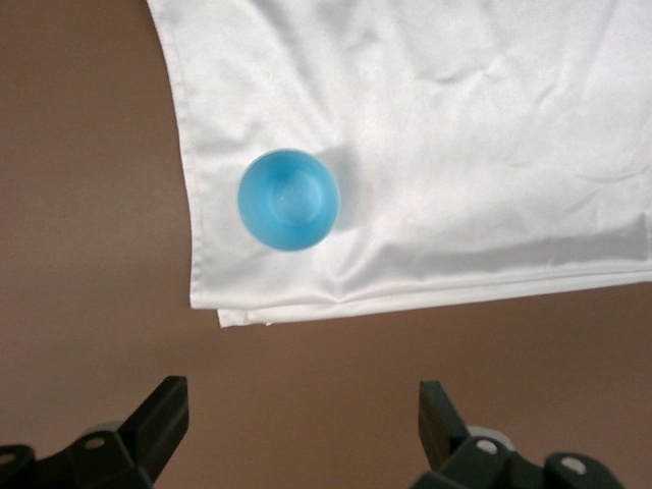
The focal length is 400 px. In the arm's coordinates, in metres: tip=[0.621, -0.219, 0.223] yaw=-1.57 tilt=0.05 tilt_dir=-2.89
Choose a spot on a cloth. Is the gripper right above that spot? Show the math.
Cloth: at (481, 127)
Spot straight below the gripper: (315, 284)
Offset right in the picture ≈ 0.156 m
Offset up in the picture ≈ 0.144 m
Picture right, in the arm's axes = (cos(yaw), sin(yaw)) = (cos(-1.57), sin(-1.57)) = (0.001, -1.000)
Picture up, in the arm's axes = (-sin(yaw), cos(yaw)) = (1.000, 0.001)
Move = offset right × picture right + offset up × picture up = 0.156 × (0.001, -1.000) + 0.144 × (1.000, 0.001) = (0.144, -0.156) m
Target = tip + move = (0.621, -0.219) + (0.144, -0.156) = (0.765, -0.375) m
Distance to move = √(0.144² + (-0.156)²) = 0.212 m
Lined up (within 0.02 m)? 0.212 ≥ 0.02, so no
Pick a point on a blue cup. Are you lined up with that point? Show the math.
Blue cup: at (288, 194)
Spot straight below the gripper: (315, 284)
Offset right in the picture ≈ -0.017 m
Offset up in the picture ≈ 0.086 m
Picture right, in the arm's axes = (cos(yaw), sin(yaw)) = (cos(-1.57), sin(-1.57)) = (0.001, -1.000)
Picture up, in the arm's axes = (-sin(yaw), cos(yaw)) = (1.000, 0.001)
Move = offset right × picture right + offset up × picture up = -0.017 × (0.001, -1.000) + 0.086 × (1.000, 0.001) = (0.086, 0.017) m
Target = tip + move = (0.621, -0.219) + (0.086, 0.017) = (0.707, -0.202) m
Distance to move = √(0.086² + 0.017²) = 0.088 m
Lined up (within 0.02 m)? 0.088 ≥ 0.02, so no
